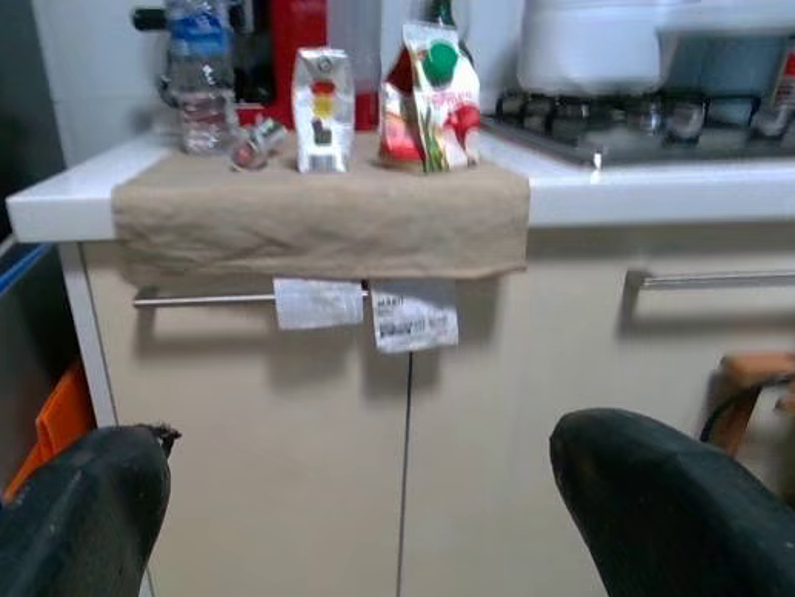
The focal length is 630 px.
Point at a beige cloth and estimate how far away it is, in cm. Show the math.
Location: (323, 214)
Opposite edges: (114, 222), (528, 211)
Span in pixels = √((528 - 114)² + (222 - 211)²) = 414 px
Actual span ≈ 32.4 cm
Depth = focal length · actual span / span in pixels = 630 · 32.4 / 414 = 49.3 cm
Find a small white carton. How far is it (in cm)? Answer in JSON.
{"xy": [323, 108], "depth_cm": 52.8}
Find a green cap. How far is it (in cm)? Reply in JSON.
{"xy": [440, 63], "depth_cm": 51.2}
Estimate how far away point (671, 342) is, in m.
0.574
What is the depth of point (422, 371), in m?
0.580
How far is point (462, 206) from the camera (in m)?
0.489
